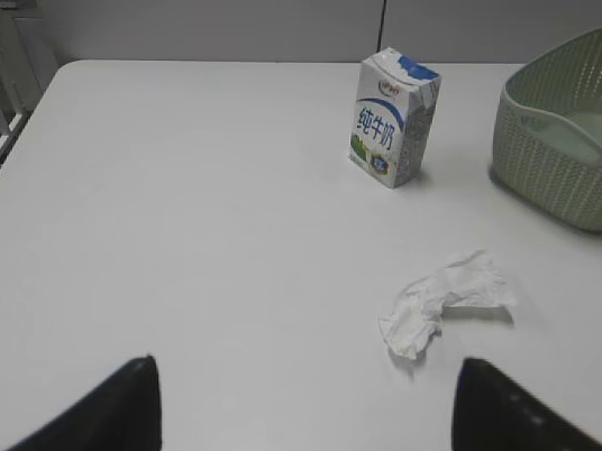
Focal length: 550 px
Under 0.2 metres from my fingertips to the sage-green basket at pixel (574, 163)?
no
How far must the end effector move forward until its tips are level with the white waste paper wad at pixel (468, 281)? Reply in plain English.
Moving straight along its axis, the tool tip reaches the level of the white waste paper wad at pixel (468, 281) after 29.7 centimetres.
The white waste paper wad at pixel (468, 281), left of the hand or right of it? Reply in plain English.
Measured against the claw, the white waste paper wad at pixel (468, 281) lies right.
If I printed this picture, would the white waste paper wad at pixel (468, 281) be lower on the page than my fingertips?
No.
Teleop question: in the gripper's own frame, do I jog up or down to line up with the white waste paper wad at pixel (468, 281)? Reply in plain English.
To aim directly at the white waste paper wad at pixel (468, 281), the end effector must shift, in its own frame, down.
